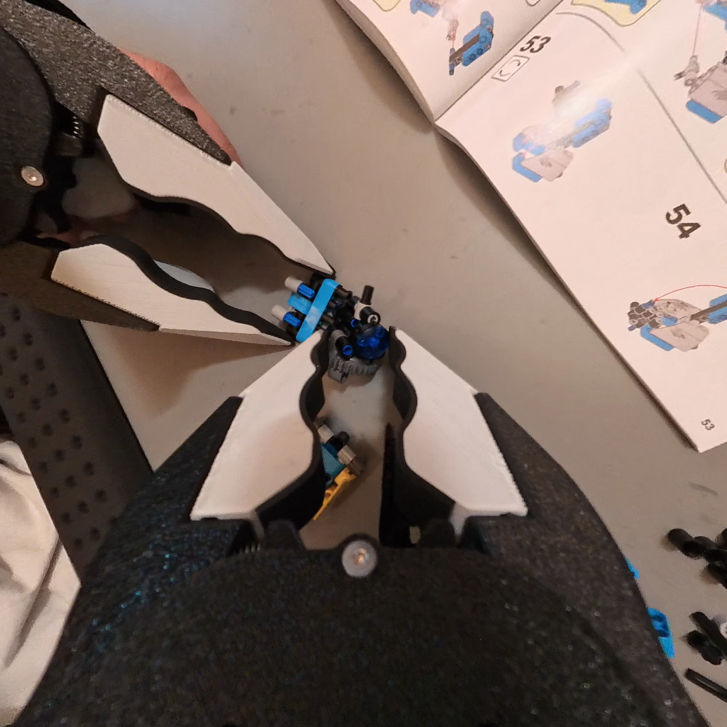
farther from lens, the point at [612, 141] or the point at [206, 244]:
The point at [206, 244]
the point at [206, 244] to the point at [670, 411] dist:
25 cm
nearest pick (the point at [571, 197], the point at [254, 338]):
The point at [571, 197]
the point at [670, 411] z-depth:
12 cm
